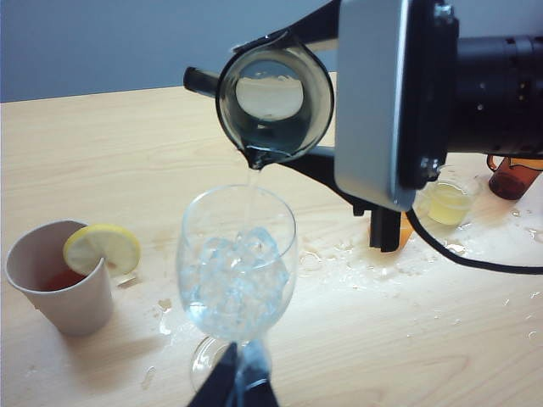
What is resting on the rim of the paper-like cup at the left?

A lemon slice

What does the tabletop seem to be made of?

It seems to be made of light-coloured wood or a wood-look laminate.

Can you tell how far the surface at (x=65, y=47) is from the camera, in centimeters? A rough figure will do. Write numbers in words.

sixty-seven centimetres

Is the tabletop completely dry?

No, there are wet spots and drops of liquid on it.

